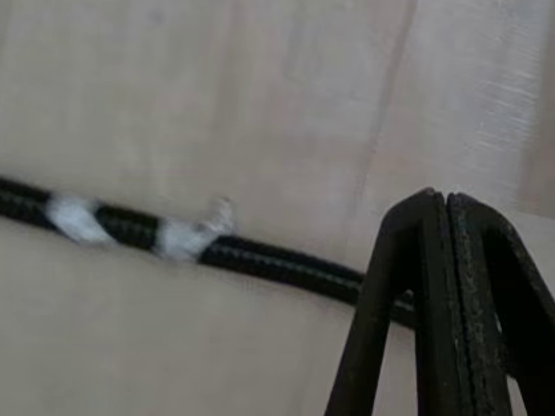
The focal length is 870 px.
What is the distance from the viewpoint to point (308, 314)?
519 millimetres

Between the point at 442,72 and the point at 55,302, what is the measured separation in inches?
10.06

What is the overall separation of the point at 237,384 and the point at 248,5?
222mm

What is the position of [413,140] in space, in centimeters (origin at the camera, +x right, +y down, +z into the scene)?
(7.9, -3.9, 49.9)

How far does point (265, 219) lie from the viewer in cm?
50.3

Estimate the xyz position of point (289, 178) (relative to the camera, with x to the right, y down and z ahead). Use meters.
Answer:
(0.008, -0.016, 0.499)

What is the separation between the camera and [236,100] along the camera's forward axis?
1.591 feet

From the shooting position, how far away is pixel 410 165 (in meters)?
0.503

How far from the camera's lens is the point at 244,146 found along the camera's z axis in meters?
0.492

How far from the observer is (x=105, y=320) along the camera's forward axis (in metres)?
0.509

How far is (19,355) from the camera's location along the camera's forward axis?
510mm

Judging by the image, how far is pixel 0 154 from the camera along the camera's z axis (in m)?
0.481

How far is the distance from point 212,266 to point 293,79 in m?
0.113

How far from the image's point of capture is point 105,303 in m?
0.507

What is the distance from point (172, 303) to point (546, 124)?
244 millimetres

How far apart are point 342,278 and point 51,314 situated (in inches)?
6.57

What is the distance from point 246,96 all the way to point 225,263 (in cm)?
9.3

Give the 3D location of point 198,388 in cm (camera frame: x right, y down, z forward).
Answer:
(-4.6, 11.0, 52.5)
